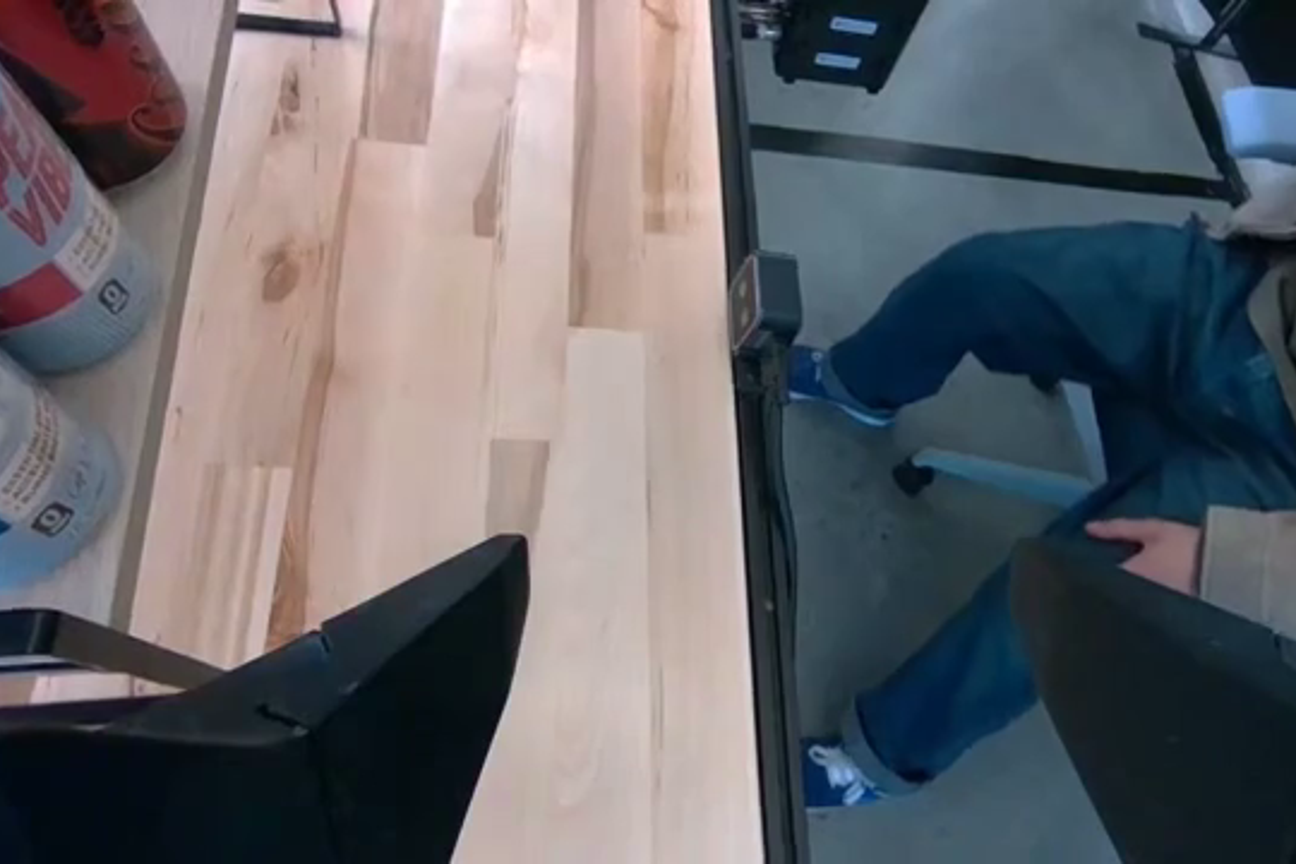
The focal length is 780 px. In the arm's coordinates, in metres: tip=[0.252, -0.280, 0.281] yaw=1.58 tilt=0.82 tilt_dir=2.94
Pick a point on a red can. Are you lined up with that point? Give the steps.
Red can: pixel (75, 49)
Where the gripper would land if lowered vertically: (599, 739)
Offset right in the image ~ -0.179 m
Offset up in the image ~ 0.168 m
Image right, in the arm's axes = (cos(yaw), sin(yaw)) = (cos(1.58), sin(1.58)) = (-0.009, 1.000)
Image up, in the arm's axes = (-sin(yaw), cos(yaw)) = (-1.000, -0.009)
Move = offset right * image right + offset up * image up = -0.179 * (-0.009, 1.000) + 0.168 * (-1.000, -0.009) = (-0.166, -0.181) m
Target = tip + move = (0.252, -0.280) + (-0.166, -0.181) = (0.086, -0.461) m
Length of the move = sqrt((-0.166)**2 + (-0.181)**2) = 0.246 m
Lined up (within 0.02 m)? 0.246 >= 0.02, so no
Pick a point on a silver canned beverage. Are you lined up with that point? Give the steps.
Silver canned beverage: pixel (44, 272)
Where the gripper would land if lowered vertically: (599, 739)
Offset right in the image ~ -0.171 m
Offset up in the image ~ 0.099 m
Image right, in the arm's axes = (cos(yaw), sin(yaw)) = (cos(1.58), sin(1.58)) = (-0.009, 1.000)
Image up, in the arm's axes = (-sin(yaw), cos(yaw)) = (-1.000, -0.009)
Move = offset right * image right + offset up * image up = -0.171 * (-0.009, 1.000) + 0.099 * (-1.000, -0.009) = (-0.097, -0.172) m
Target = tip + move = (0.252, -0.280) + (-0.097, -0.172) = (0.155, -0.452) m
Length of the move = sqrt((-0.097)**2 + (-0.172)**2) = 0.197 m
Lined up (within 0.02 m)? 0.197 >= 0.02, so no
